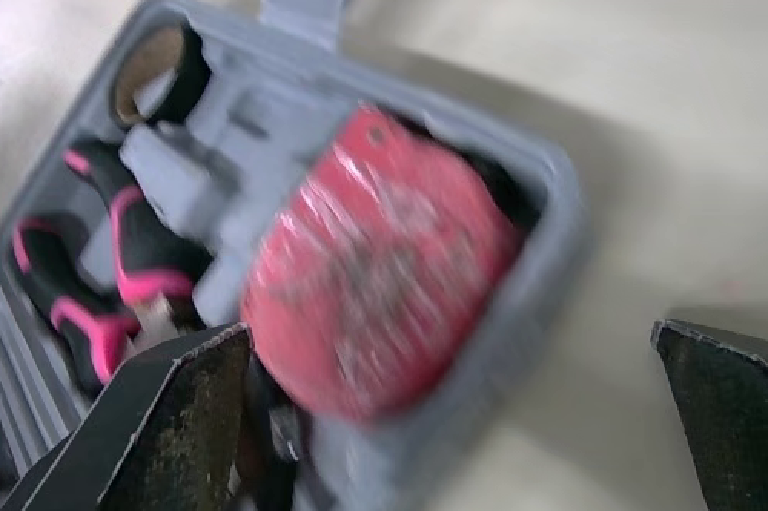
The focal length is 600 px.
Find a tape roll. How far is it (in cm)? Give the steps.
Location: (160, 82)
Opposite edges: (128, 127), (194, 33)
Size in the image = √((194 − 128)² + (127 − 33)²) = 115 px
True size ≈ 3.7 cm
Depth = focal length × true size / size in the image = 600 × 3.7 / 115 = 19.3 cm
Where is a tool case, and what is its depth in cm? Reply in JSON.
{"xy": [218, 175], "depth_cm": 16.8}
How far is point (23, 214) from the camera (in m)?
0.216
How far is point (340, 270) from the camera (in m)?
0.118
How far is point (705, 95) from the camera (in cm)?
10.7
